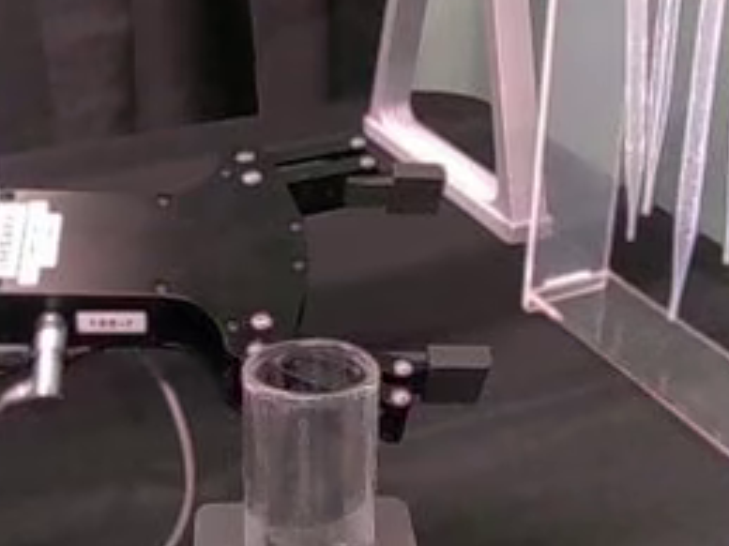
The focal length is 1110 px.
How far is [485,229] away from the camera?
24.76 inches

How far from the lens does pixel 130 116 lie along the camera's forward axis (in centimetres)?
112.7

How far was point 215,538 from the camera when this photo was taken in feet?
0.53

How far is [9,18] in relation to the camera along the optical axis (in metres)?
1.10

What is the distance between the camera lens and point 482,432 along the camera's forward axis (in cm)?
47.1

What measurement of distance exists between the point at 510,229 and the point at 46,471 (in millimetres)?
287

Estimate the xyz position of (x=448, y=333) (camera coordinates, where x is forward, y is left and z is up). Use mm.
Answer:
(535, -38, -27)

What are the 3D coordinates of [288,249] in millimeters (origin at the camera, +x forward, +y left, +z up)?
(346, 24, 8)

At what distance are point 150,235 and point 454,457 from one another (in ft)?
0.57

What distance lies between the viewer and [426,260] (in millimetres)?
596

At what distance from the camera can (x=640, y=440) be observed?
1.537 ft

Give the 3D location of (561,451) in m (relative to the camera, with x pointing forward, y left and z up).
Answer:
(0.460, -0.076, -0.069)

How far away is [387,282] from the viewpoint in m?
0.57

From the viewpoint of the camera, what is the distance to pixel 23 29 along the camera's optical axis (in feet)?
3.64

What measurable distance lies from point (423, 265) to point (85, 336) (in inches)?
11.07

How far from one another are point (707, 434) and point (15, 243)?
28.8 centimetres

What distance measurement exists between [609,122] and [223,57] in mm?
628

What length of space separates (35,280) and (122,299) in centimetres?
2.6
